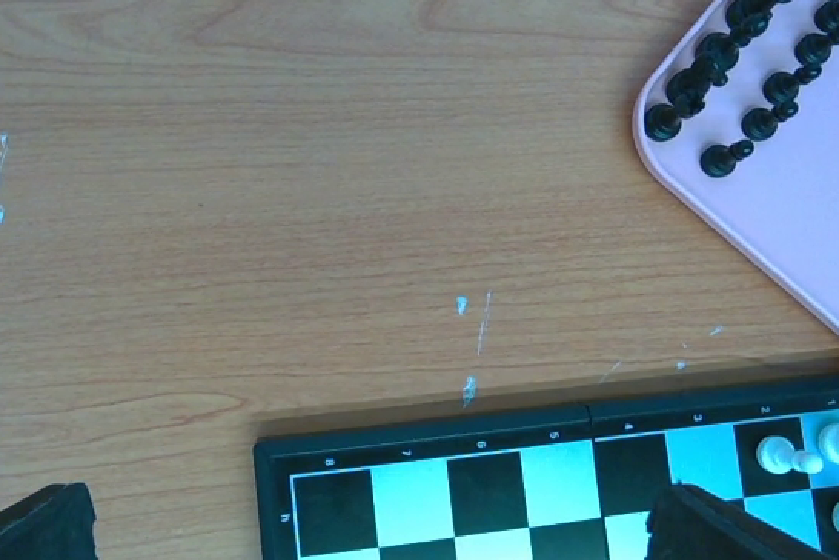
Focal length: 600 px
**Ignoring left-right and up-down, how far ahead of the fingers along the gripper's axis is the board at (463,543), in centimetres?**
10.9 cm

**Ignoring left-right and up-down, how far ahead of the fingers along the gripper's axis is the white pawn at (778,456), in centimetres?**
13.2 cm

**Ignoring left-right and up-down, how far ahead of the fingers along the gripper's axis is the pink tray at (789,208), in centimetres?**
20.6 cm

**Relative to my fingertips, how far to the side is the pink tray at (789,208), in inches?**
Right: 7.8 in

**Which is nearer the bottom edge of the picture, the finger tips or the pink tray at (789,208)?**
The finger tips

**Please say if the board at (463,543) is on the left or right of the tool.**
Right

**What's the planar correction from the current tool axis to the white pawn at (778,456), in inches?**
Right: 6.8 in, down: 3.7 in

